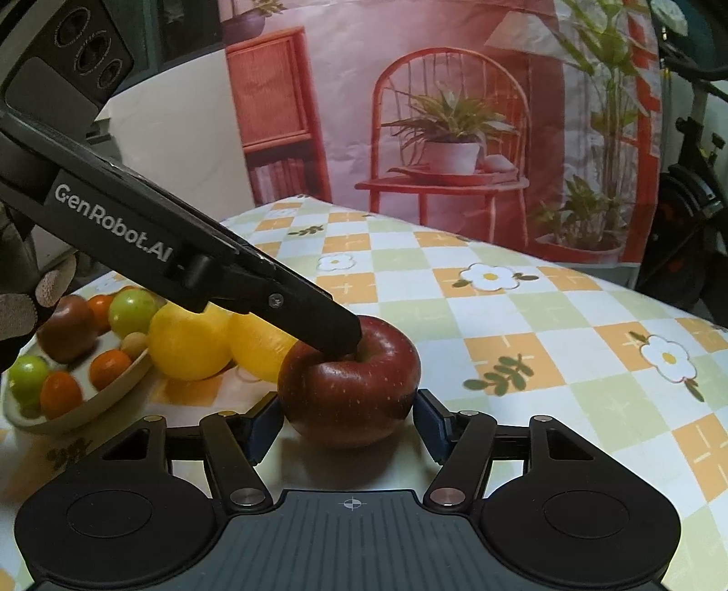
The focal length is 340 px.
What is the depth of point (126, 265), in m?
0.06
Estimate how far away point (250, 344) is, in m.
0.18
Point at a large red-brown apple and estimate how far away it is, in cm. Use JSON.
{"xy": [352, 401], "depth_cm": 11.7}
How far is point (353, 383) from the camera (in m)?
0.12
